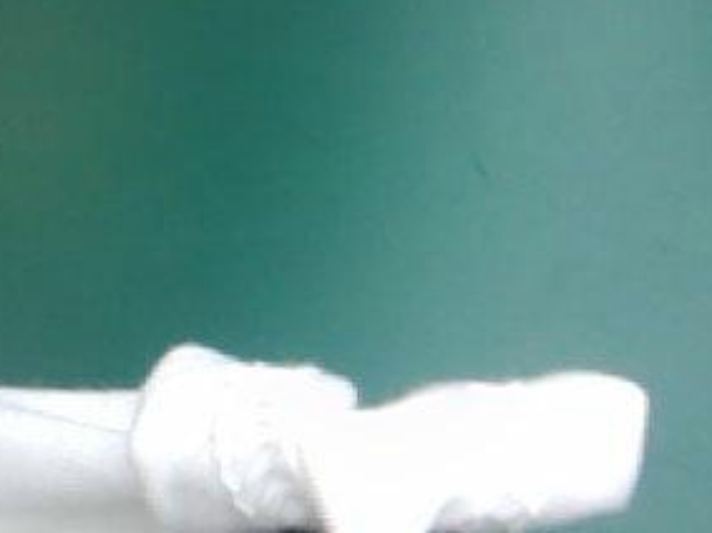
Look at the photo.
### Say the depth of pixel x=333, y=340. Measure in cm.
around 45.5 cm

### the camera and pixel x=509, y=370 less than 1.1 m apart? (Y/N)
Y

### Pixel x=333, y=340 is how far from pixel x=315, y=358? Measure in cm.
around 0.9 cm

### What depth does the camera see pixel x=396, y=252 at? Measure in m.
around 0.467 m

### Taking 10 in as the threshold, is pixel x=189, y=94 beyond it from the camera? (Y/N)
Y

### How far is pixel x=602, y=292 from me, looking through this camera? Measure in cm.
around 44.6 cm

